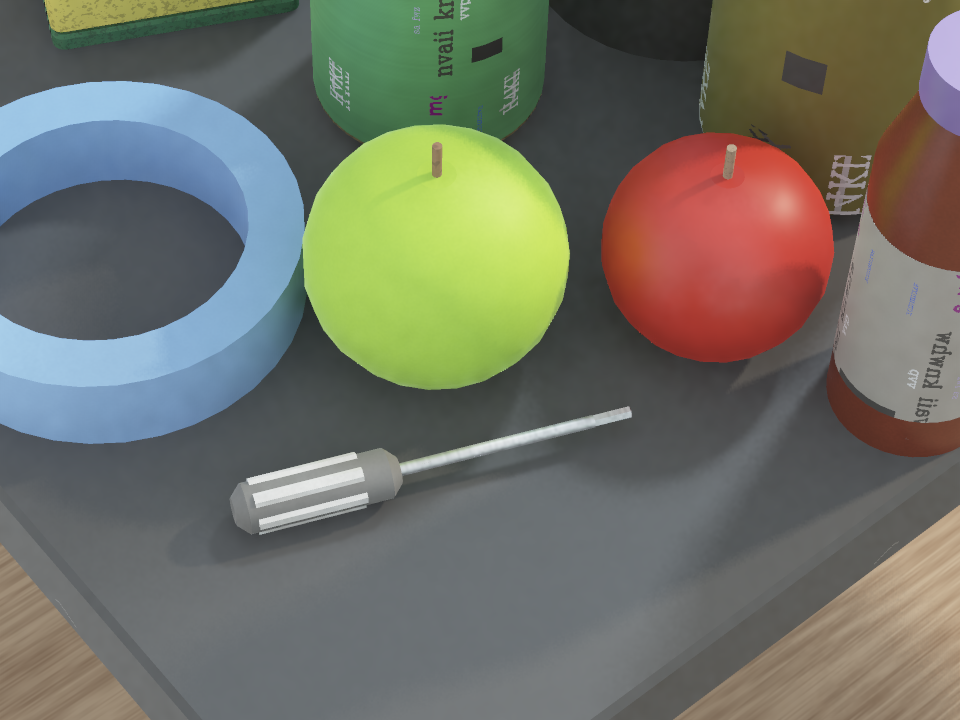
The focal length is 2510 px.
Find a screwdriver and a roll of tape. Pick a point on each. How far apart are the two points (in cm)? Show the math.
Screwdriver: at (364, 478), depth: about 62.0 cm
Roll of tape: at (195, 345), depth: about 63.0 cm
Gap in the image plane: about 5.4 cm
Depth gap = 63.0 - 62.0 = 1.0 cm
Distance = sqrt(gap in the image plane^2 + depth gap^2) = sqrt(5.4^2 + 1.0^2) = 5.5 cm
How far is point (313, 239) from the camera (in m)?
0.625
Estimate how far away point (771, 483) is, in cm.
63.8
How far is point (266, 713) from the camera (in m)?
0.593
